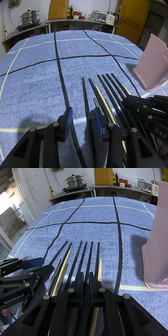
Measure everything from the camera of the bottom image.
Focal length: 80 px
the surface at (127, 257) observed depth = 12.9 centimetres
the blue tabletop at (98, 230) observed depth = 19.0 centimetres
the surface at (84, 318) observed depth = 8.4 centimetres
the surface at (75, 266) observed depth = 14.1 centimetres
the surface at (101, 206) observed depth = 28.9 centimetres
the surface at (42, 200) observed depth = 92.2 centimetres
